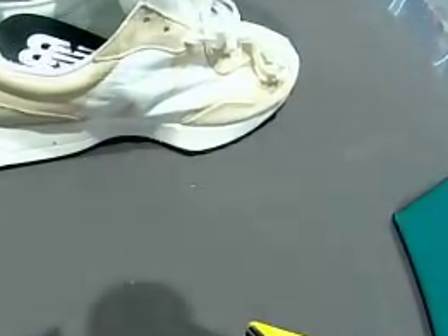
Query: How far does the shoe seen at column 124, row 64 lie from the point of view of this shot?
Result: Roughly 20.7 centimetres.
Query: How far does the surface at column 86, row 120 lie from the point of view of this shot?
Result: Roughly 23.4 centimetres.
Query: How far does the surface at column 47, row 30 lie from the point of view of this shot?
Result: Roughly 21.8 centimetres.
Query: How far does the surface at column 182, row 182 lie from the point of view of this shot?
Result: Roughly 27.9 centimetres.
Query: How far does the surface at column 261, row 215 lie from the point of view of this shot?
Result: Roughly 28.9 centimetres.
Query: How far does the surface at column 50, row 83 lie from the point of view of this shot?
Result: Roughly 19.1 centimetres.
